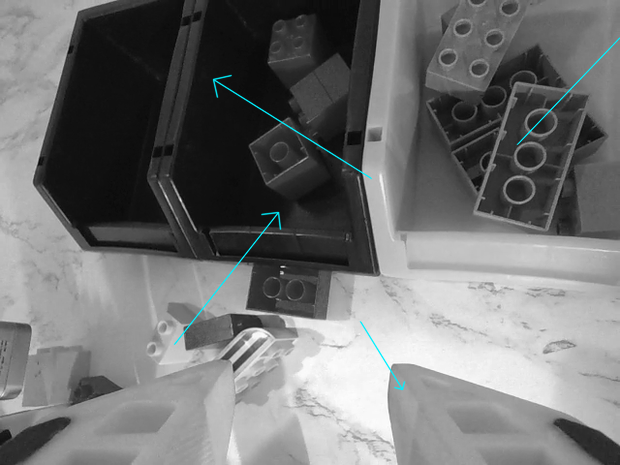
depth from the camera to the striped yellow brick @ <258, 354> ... 22.2 cm
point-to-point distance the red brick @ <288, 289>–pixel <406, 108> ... 12.2 cm
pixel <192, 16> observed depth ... 23.7 cm
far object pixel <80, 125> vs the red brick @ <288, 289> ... pixel <80, 125>
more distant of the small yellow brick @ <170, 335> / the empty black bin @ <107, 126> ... the empty black bin
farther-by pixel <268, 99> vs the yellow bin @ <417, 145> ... 6.8 cm
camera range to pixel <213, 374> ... 8.1 cm
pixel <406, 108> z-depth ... 19.5 cm
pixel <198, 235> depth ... 23.9 cm
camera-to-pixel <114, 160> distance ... 31.8 cm
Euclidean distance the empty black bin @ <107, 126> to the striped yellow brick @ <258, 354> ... 22.6 cm
